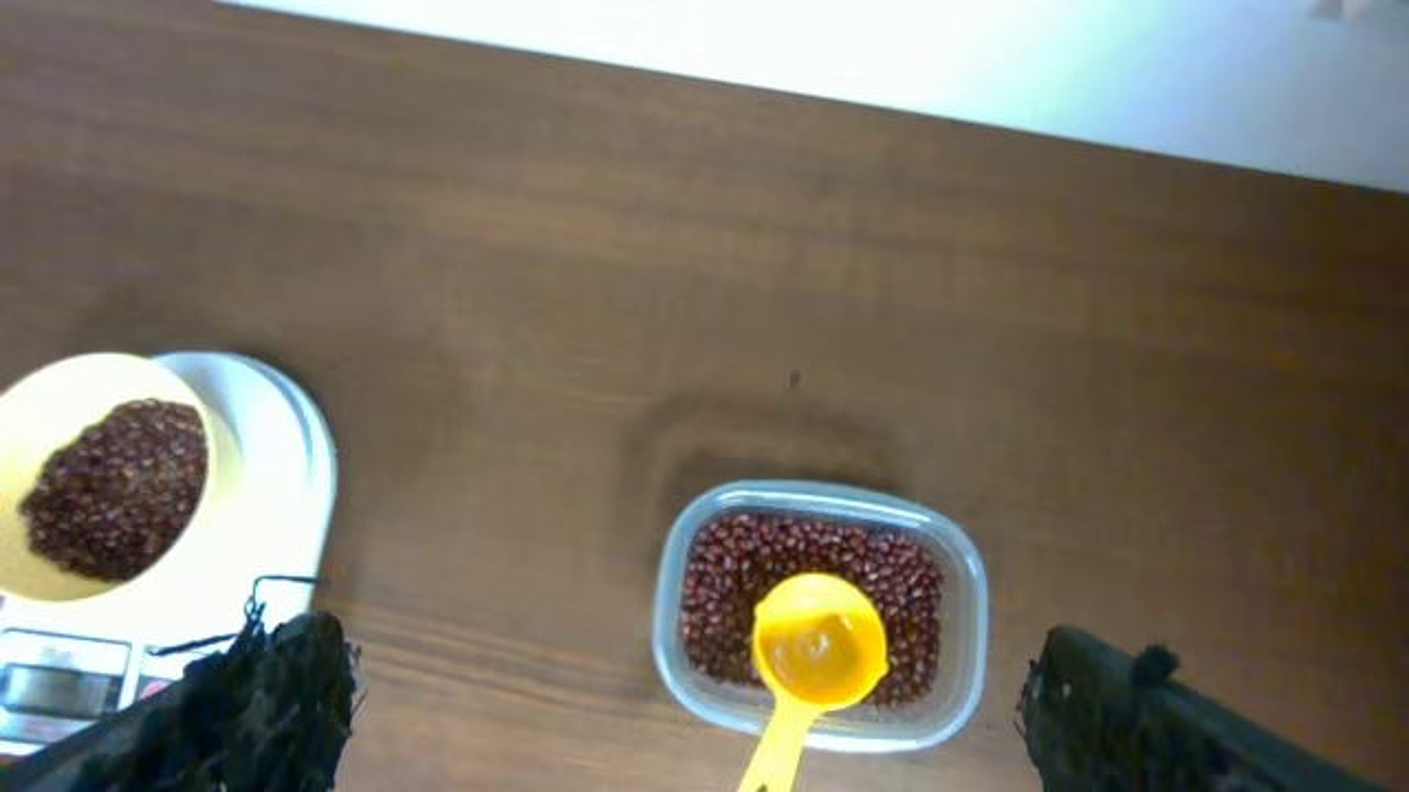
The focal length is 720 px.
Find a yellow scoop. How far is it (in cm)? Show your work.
Pixel: (820, 630)
Edges: (764, 681), (871, 689)
Size in pixels = √((871 - 764)² + (689 - 681)²) = 107 px
Actual size ≈ 5.2 cm
Depth = focal length × actual size / size in pixels = 720 × 5.2 / 107 = 35.0 cm
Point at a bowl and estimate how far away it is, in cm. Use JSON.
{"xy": [864, 729], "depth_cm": 33.6}
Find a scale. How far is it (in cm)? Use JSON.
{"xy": [80, 669], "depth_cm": 37.4}
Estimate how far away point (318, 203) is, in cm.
47.2
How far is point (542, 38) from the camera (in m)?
0.497
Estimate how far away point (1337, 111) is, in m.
0.457
